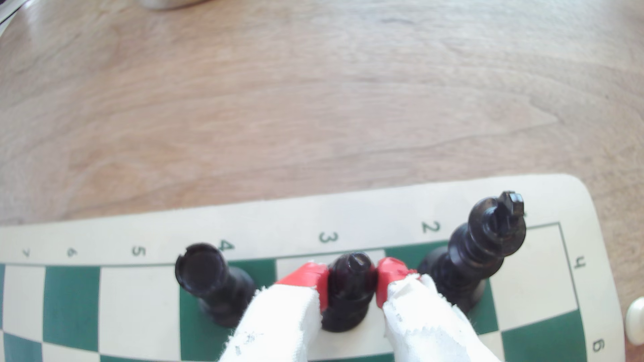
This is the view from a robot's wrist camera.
Tell me how much more distant the point at column 542, row 117 is than the point at column 87, row 320. Report lengths in mm. 47 millimetres
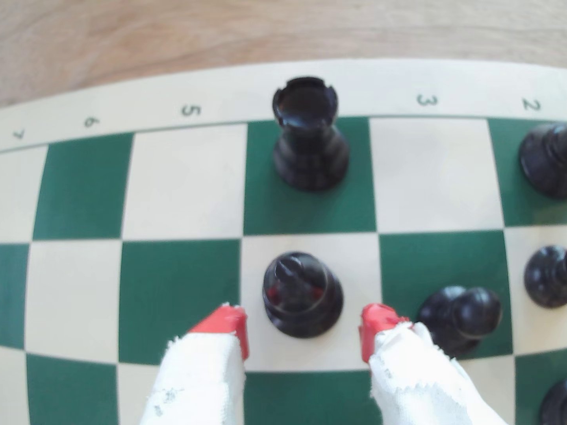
Tell me how much more distant the point at column 124, row 133 is than the point at column 294, row 331. Report lengths in mm. 31 millimetres
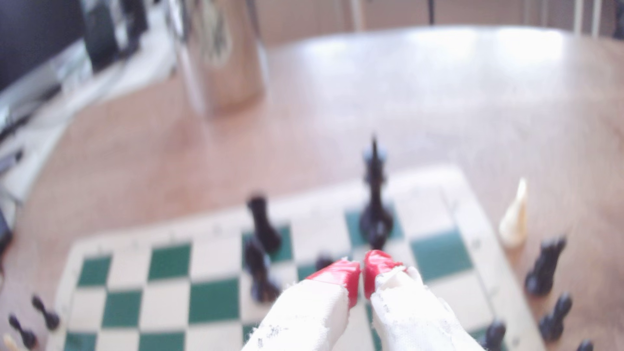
Tell me how much more distant the point at column 515, row 45 is than the point at column 47, row 283. Report lengths in mm. 257 millimetres
